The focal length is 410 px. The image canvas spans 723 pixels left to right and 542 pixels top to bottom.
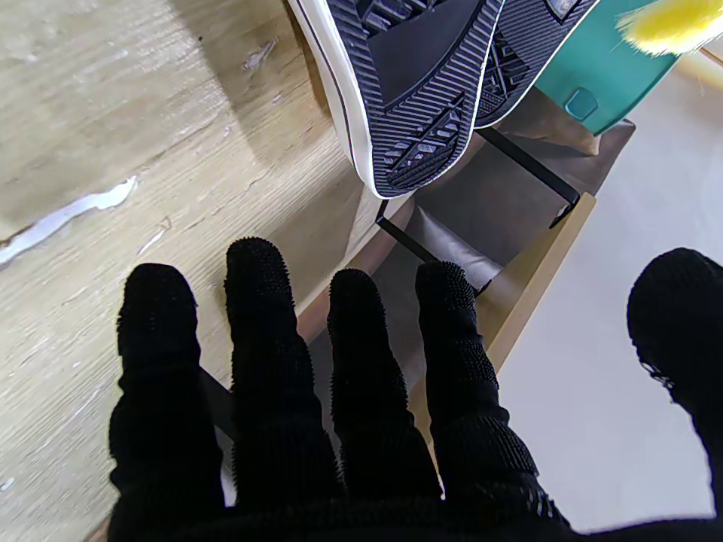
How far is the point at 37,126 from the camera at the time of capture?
0.337 feet

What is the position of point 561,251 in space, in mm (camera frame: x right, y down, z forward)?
(146, -14, 298)

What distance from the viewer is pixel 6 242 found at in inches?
4.60

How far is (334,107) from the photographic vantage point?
6.62 inches

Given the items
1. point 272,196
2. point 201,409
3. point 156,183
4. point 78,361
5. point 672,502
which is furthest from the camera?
point 672,502

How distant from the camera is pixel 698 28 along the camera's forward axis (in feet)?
0.67

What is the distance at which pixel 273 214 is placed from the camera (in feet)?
0.84

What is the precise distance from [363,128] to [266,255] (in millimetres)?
74

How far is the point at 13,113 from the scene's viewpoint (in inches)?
3.78

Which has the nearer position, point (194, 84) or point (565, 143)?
point (194, 84)

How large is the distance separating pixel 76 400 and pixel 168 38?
7.12 inches

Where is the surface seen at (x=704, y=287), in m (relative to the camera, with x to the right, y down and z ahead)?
(0.061, 0.003, 0.071)

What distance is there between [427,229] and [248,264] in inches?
19.56

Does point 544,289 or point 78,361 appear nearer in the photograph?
point 78,361

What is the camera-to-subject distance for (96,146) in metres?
0.12

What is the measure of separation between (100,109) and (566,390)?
546mm

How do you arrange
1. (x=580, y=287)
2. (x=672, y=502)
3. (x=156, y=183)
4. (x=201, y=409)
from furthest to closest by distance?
(x=580, y=287) → (x=672, y=502) → (x=156, y=183) → (x=201, y=409)

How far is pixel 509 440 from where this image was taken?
0.331ft

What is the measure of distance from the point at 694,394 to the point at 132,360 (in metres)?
0.11

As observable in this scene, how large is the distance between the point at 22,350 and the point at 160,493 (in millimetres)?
109

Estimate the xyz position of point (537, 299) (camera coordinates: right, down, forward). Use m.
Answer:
(0.117, 0.019, 0.274)

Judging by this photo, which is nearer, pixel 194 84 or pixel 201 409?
pixel 201 409

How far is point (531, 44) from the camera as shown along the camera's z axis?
0.24 meters
